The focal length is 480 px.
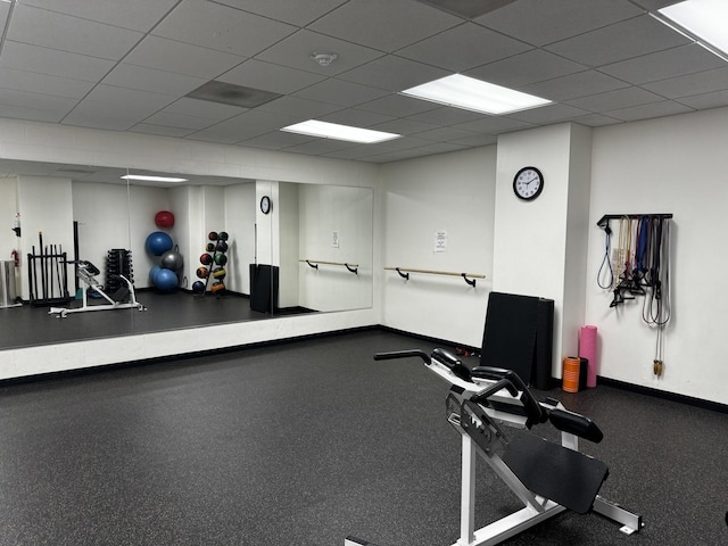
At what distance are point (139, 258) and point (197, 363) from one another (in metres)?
1.47

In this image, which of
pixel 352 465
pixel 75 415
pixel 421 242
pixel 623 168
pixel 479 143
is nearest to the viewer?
pixel 352 465

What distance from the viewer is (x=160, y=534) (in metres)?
2.30

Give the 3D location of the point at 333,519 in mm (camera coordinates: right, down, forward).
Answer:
(-154, 1262, 2445)

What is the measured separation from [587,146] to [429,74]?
231 centimetres

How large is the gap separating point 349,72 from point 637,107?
2473 millimetres

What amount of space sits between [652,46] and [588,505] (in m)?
2.44

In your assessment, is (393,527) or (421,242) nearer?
(393,527)

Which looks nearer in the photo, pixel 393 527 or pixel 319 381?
pixel 393 527

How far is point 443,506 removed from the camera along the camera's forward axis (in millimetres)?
2564

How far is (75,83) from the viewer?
11.1 ft

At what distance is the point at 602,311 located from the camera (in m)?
4.69

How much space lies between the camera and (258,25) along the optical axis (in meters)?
2.43

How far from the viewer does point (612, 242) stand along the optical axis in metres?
4.59

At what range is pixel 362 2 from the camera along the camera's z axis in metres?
2.18

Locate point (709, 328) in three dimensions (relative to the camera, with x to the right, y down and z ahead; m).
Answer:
(2.91, 0.47, 4.02)

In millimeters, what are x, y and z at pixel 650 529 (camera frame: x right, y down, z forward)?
(1430, 1282, 2385)

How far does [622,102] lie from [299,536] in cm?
384

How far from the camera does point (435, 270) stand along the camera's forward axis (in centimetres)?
637

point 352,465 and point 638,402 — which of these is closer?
point 352,465

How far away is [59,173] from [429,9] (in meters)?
4.48

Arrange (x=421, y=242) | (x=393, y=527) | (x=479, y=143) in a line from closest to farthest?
(x=393, y=527) → (x=479, y=143) → (x=421, y=242)

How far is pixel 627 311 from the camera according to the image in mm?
4500
